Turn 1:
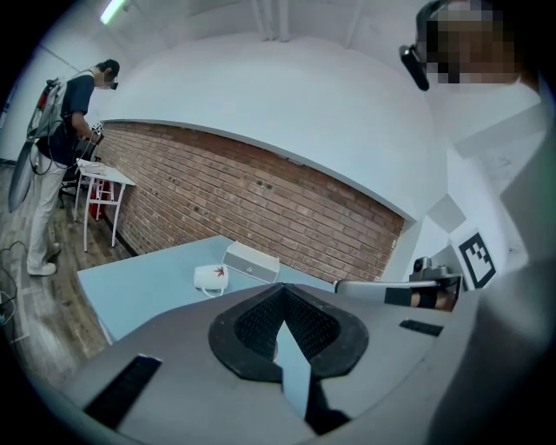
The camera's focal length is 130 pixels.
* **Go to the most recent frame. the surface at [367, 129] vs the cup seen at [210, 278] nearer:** The cup seen at [210, 278].
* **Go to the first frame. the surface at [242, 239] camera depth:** 0.857 m.
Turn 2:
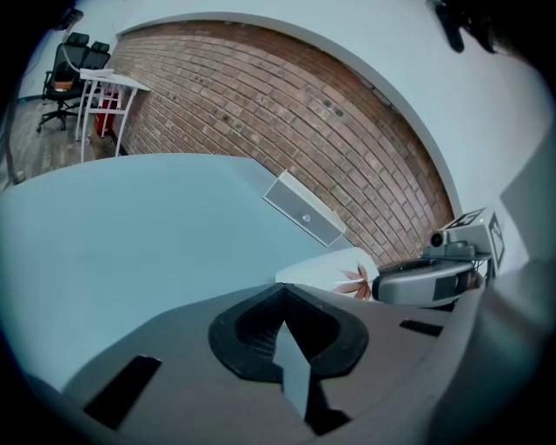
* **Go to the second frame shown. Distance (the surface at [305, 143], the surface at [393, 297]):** 0.637 m.
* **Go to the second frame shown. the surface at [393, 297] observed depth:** 0.078 m.
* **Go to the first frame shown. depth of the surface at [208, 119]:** 0.724 m.
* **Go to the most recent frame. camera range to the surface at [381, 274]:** 0.091 m.
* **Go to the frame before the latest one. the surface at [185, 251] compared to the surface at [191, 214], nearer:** The surface at [185, 251].
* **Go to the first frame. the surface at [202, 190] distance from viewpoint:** 0.867 m.
